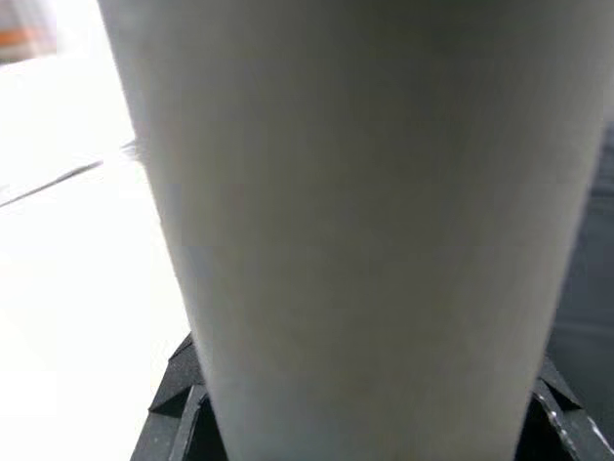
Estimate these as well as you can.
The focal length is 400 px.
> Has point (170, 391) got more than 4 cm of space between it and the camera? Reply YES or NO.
YES
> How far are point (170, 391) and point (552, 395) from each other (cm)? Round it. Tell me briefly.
Best guess: 6 cm.
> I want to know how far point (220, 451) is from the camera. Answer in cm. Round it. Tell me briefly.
Close to 6 cm.
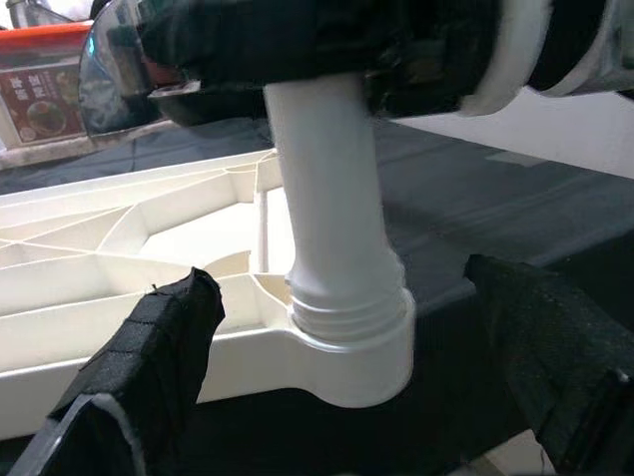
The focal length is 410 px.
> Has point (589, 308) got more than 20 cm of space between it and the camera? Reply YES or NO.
NO
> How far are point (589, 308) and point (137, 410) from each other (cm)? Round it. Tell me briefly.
Best guess: 8 cm.
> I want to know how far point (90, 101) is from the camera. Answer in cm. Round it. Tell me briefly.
Close to 107 cm.
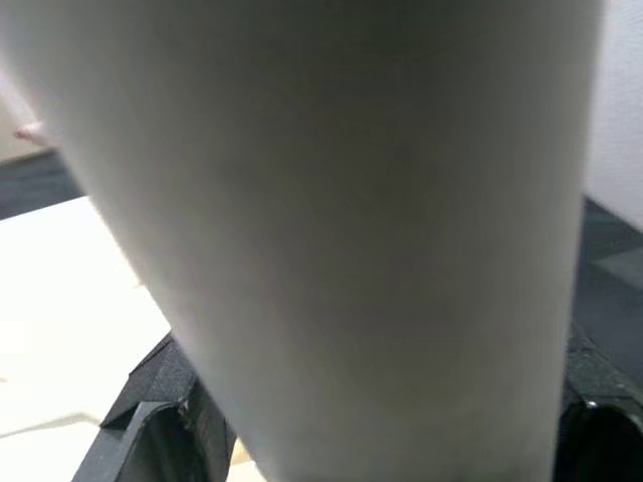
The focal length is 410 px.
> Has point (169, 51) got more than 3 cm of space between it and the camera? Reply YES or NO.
YES
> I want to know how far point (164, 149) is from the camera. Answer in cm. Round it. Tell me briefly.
Close to 4 cm.
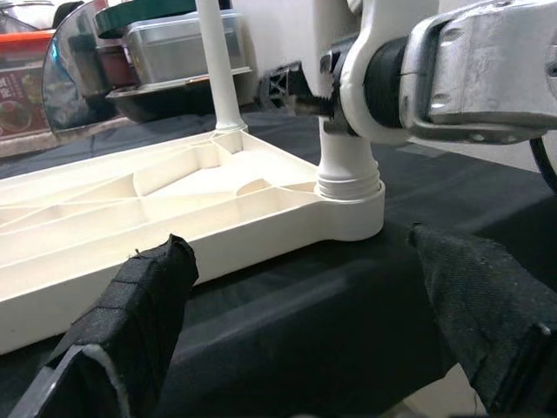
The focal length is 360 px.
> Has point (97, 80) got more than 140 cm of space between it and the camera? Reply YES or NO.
NO
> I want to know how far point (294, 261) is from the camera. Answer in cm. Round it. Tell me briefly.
Close to 26 cm.
